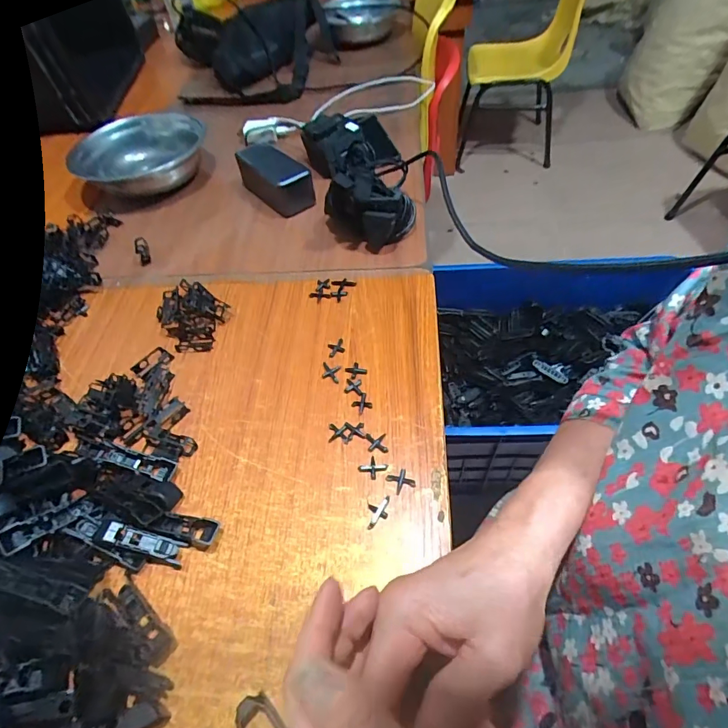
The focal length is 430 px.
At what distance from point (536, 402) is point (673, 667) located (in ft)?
2.328

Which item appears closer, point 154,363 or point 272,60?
point 154,363

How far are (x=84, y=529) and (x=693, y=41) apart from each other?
261.9cm

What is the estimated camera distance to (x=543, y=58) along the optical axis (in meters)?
1.816

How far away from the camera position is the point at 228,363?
0.456 meters

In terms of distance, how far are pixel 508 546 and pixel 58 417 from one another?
0.424m

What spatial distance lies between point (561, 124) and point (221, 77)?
5.725 ft

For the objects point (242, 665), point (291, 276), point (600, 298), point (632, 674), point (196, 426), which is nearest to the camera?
point (632, 674)

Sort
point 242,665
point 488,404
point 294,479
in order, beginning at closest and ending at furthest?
point 242,665 < point 294,479 < point 488,404

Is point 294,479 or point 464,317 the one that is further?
point 464,317

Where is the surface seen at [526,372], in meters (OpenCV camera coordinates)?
(0.341, 0.018, 0.912)

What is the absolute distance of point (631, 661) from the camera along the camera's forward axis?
0.721 feet

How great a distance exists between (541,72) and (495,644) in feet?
6.991

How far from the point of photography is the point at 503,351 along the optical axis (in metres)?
0.950

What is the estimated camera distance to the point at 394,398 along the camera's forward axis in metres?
0.408

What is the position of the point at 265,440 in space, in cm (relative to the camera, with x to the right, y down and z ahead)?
(-9.0, 7.0, 39.7)

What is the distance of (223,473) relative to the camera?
38.2cm

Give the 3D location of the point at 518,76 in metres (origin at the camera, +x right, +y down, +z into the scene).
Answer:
(0.609, -1.135, 1.715)

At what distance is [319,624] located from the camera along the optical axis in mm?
206

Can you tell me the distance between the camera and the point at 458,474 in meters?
0.875

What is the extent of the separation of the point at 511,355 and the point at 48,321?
815 millimetres

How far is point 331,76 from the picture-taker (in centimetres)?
104.8

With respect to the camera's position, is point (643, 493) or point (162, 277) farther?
point (162, 277)
